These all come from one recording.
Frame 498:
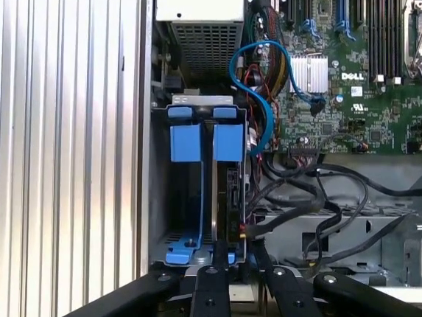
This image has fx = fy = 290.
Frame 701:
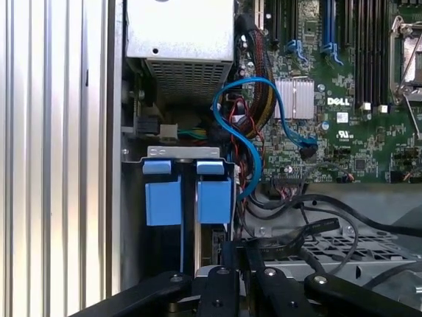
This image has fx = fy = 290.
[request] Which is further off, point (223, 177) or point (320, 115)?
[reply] point (320, 115)
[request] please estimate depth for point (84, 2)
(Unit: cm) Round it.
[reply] 32 cm
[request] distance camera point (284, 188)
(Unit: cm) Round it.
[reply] 32 cm
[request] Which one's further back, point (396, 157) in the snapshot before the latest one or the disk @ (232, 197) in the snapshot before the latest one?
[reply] point (396, 157) in the snapshot before the latest one
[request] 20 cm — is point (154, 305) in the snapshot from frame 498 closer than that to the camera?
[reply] yes
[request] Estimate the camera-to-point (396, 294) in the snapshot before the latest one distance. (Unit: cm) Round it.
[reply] 19 cm
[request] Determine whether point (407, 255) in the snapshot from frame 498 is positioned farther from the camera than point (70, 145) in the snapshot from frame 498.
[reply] no
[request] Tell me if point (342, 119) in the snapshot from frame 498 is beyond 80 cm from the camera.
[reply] no
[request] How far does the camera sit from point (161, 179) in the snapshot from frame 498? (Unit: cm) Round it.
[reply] 25 cm
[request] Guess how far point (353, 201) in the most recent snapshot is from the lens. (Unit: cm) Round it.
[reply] 34 cm
